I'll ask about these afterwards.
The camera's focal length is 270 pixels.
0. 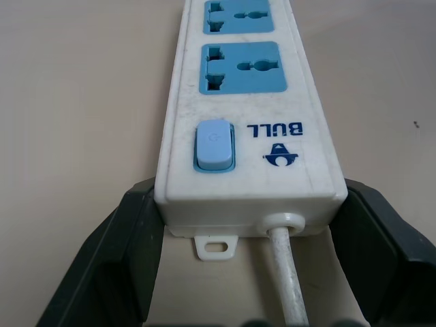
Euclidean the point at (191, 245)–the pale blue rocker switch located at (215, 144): 4.6 centimeters
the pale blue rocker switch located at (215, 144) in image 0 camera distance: 8.3 centimeters
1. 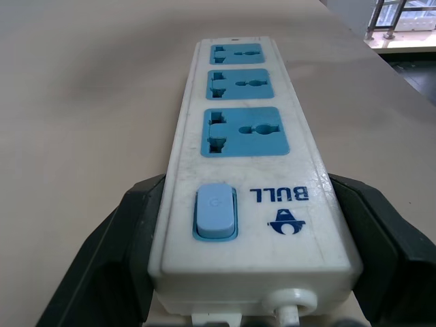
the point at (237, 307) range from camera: 8.0 centimeters
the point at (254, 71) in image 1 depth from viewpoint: 15.7 centimeters
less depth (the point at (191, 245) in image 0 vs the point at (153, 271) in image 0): The point at (153, 271) in image 0
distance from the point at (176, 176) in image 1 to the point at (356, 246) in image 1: 5.9 centimeters
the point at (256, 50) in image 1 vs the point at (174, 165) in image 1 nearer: The point at (174, 165) in image 1
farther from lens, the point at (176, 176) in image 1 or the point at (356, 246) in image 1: The point at (176, 176) in image 1
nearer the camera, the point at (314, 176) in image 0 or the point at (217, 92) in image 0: The point at (314, 176) in image 0
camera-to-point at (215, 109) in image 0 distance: 9.7 centimeters
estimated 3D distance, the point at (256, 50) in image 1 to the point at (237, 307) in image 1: 15.9 centimeters
